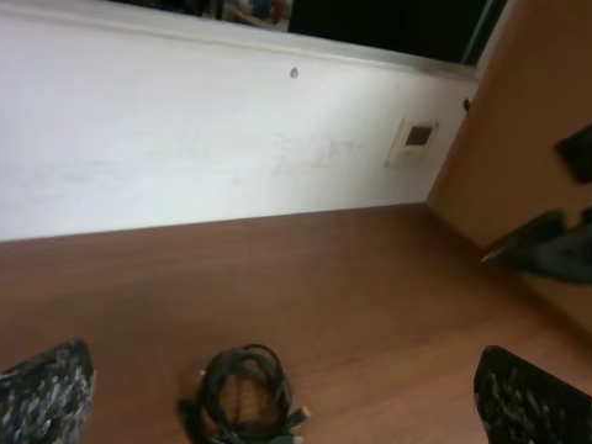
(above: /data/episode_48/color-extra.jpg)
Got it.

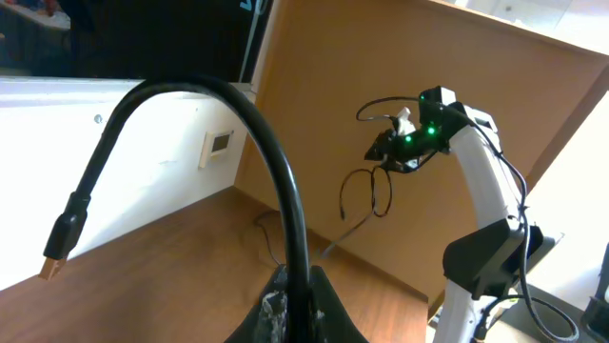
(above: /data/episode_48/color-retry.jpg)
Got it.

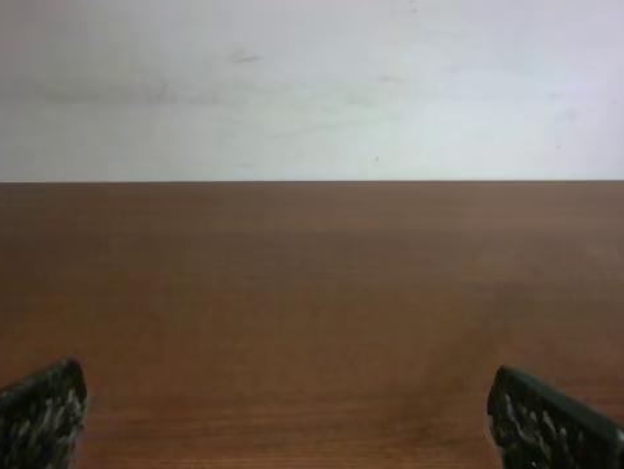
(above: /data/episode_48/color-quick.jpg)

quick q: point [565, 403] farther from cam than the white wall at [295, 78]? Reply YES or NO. NO
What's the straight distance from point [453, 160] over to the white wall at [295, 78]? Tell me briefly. 10.1 inches or so.
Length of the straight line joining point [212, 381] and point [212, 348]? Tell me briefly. 1.3 inches or so.
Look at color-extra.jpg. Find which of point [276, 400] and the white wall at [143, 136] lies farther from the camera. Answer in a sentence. The white wall at [143, 136] is more distant.
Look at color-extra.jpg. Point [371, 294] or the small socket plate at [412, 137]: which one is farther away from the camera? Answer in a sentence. It's the small socket plate at [412, 137].
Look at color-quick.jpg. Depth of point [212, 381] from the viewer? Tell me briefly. Around 12.0 inches.
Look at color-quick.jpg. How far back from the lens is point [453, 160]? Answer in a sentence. The depth is 24.6 inches.
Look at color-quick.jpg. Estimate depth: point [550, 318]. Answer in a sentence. It's 14.8 inches away.
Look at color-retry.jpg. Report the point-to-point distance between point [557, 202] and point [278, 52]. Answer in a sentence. It comes to 91.1 inches.
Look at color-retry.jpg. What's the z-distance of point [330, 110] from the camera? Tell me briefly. Close to 38.9 inches.
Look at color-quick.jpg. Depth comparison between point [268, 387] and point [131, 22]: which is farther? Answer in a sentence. Point [131, 22] is further.
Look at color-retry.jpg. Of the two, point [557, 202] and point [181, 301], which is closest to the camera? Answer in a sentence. I'd say point [181, 301].
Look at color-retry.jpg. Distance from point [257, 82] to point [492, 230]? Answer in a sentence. It's about 34.5 inches.
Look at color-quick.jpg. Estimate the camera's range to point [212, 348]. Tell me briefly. Depth: 13.1 inches.
